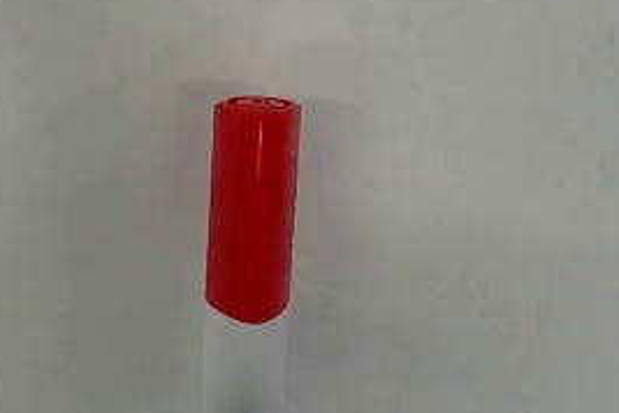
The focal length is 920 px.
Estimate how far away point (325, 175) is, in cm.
15.1
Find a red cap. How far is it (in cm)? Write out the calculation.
Location: (253, 172)
Edge pixels: (247, 321), (258, 96)
Apparent span = sqrt((258 - 247)^2 + (321 - 96)^2) = 225 px
True span ≈ 3.1 cm
Distance = focal length * true span / apparent span = 920 * 3.1 / 225 = 12.7 cm
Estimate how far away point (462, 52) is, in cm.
14.6
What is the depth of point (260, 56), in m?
0.141
